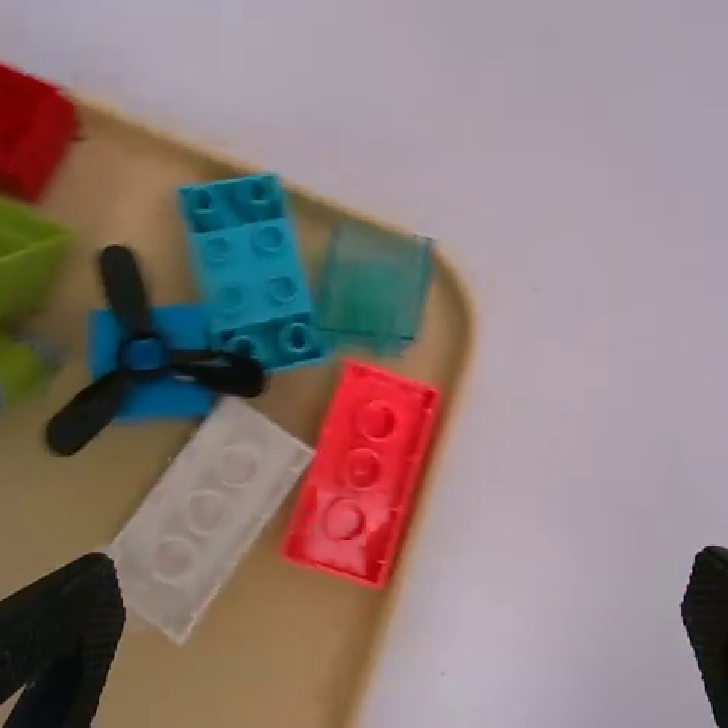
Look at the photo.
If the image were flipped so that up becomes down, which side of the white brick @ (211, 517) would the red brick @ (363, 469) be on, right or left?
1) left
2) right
2)
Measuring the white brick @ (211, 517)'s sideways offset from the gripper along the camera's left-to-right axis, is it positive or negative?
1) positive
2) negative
2)
